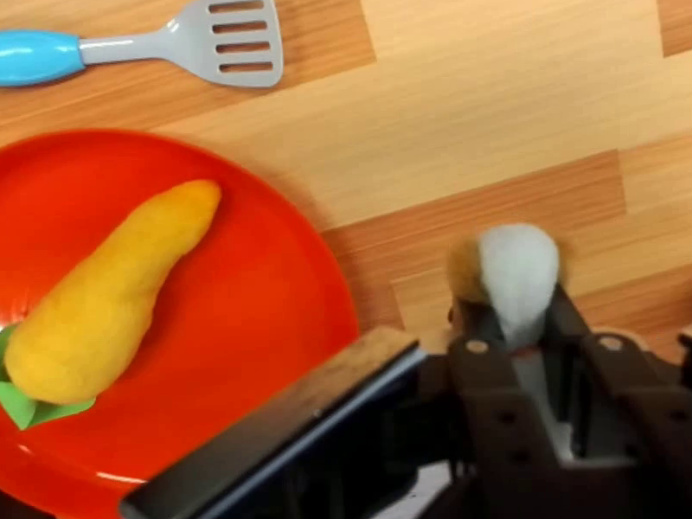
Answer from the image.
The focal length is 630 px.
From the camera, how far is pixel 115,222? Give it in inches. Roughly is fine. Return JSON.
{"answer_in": 11}
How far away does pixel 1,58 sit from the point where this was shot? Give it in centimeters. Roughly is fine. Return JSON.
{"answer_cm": 24}
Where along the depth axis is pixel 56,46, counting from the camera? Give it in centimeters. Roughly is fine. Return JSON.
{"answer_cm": 24}
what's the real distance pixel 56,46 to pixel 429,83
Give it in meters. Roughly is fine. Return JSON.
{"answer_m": 0.14}
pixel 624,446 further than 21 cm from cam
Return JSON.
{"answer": false}
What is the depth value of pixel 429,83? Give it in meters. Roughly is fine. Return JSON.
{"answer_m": 0.24}
